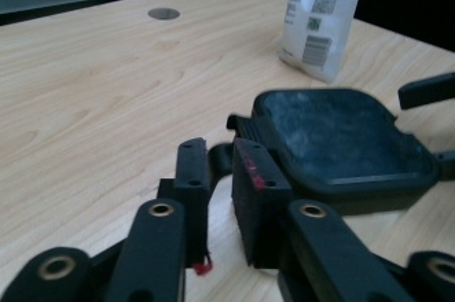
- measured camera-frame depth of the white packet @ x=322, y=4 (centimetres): 30.2
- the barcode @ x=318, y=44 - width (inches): 1.0
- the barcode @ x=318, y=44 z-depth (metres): 0.322
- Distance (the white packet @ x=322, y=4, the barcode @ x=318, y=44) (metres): 0.040
